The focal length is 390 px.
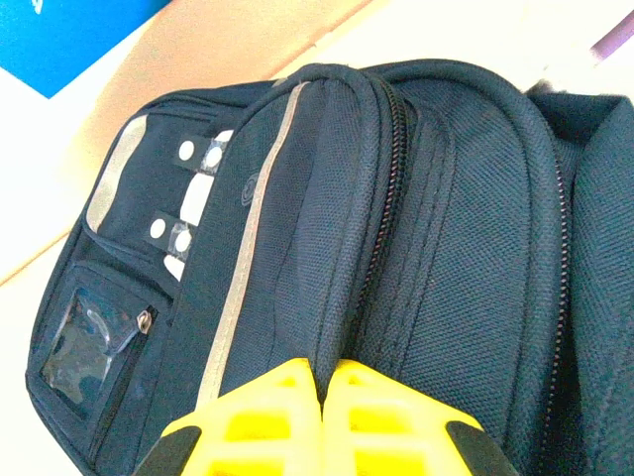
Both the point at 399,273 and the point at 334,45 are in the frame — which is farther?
the point at 334,45

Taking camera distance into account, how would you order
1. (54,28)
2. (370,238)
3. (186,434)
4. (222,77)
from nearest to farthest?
(186,434) → (370,238) → (54,28) → (222,77)

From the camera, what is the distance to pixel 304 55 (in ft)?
1.610

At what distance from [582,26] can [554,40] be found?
0.028 metres

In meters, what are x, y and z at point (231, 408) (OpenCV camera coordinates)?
(-0.016, 0.031, 0.070)

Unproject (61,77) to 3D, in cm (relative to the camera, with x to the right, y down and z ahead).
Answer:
(-25.3, -15.6, 38.0)

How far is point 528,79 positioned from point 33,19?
45.4 cm

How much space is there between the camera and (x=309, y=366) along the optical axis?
83mm

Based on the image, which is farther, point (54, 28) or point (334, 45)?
point (334, 45)

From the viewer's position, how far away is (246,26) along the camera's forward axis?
1.430 feet

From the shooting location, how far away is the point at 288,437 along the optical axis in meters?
0.062

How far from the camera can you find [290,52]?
49.2 cm

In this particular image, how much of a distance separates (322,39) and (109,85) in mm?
257

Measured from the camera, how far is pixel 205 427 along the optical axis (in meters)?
0.063

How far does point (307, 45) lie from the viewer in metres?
0.492

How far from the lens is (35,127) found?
402 mm

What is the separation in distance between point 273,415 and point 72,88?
442 mm
